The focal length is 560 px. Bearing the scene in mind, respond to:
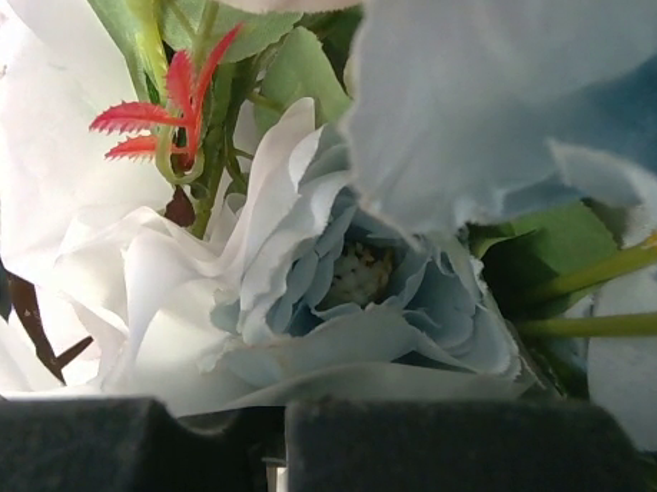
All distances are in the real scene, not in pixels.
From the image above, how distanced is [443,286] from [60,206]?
74 mm

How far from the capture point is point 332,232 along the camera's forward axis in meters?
0.080

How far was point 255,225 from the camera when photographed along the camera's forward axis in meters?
0.079

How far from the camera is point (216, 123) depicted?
0.091 metres

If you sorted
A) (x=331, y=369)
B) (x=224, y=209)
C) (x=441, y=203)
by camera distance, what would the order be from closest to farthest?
(x=441, y=203), (x=331, y=369), (x=224, y=209)

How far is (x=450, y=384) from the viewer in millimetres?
76

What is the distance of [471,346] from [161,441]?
0.049 m

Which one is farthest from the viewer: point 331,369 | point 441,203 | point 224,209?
point 224,209

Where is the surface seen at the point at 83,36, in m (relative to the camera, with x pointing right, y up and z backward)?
(-0.044, 0.038, -0.099)

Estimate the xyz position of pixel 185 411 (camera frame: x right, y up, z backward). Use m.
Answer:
(-0.019, -0.022, -0.074)

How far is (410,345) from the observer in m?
0.079

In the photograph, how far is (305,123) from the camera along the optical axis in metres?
0.080

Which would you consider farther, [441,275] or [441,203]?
[441,275]

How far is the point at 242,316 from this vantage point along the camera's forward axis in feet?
0.268

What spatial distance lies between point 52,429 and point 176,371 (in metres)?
0.054

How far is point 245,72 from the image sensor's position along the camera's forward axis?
8.7cm

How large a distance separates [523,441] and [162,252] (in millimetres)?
66

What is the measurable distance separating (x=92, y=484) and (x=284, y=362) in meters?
0.046

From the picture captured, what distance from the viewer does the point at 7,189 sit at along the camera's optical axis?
4.18 inches

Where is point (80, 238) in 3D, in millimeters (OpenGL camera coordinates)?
(-44, 1, -98)

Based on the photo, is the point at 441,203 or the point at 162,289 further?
the point at 162,289
